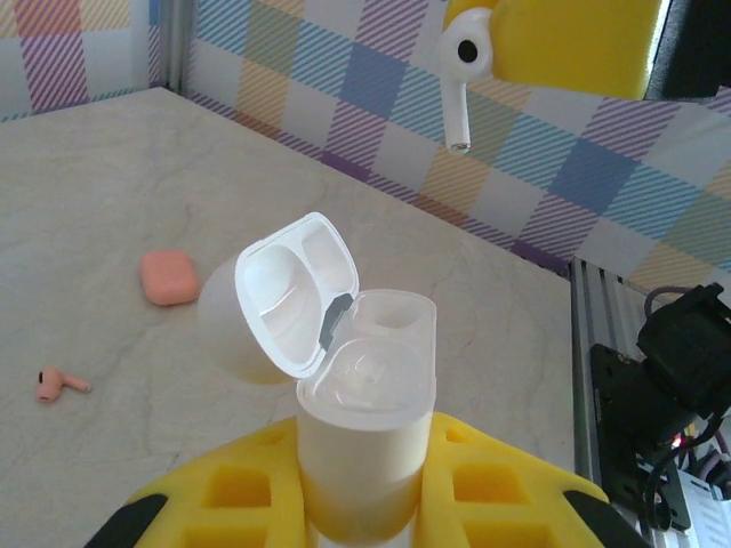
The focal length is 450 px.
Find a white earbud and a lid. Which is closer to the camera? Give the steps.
White earbud: at (465, 48), depth ≈ 10.1 cm
Lid: at (295, 279), depth ≈ 8.0 cm
Comparison: 8.0 < 10.1
Answer: lid
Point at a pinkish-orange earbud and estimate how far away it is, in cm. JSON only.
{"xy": [51, 381], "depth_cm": 29.2}
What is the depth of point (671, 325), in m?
0.366
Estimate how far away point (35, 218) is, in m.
0.416
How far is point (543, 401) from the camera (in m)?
0.431
